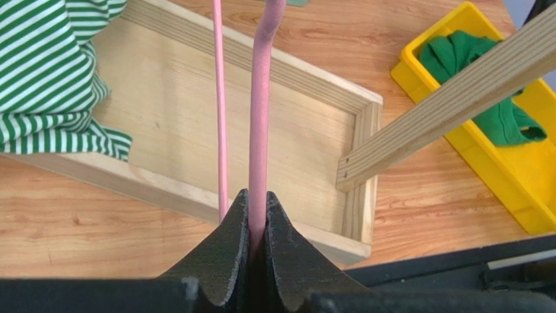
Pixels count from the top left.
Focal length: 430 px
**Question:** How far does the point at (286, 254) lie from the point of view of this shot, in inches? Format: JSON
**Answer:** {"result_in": 3.6}

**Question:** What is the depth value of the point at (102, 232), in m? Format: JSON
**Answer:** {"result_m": 0.442}

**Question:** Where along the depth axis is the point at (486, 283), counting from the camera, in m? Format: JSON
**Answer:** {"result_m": 0.619}

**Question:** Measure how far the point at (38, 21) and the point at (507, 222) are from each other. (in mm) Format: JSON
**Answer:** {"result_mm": 699}

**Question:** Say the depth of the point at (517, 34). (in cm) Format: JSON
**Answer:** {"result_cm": 35.6}

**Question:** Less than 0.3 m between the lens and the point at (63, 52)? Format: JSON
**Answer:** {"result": false}

